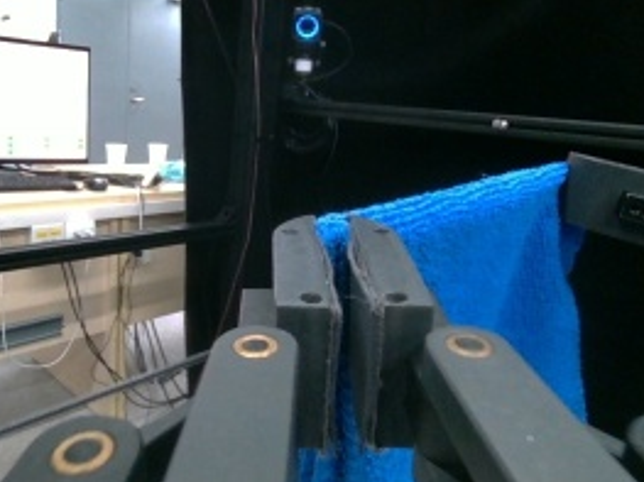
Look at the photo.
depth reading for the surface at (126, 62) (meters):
4.241
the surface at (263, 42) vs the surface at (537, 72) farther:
surface at (263, 42)
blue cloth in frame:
Yes.
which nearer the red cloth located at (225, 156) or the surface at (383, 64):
Red cloth not visible.
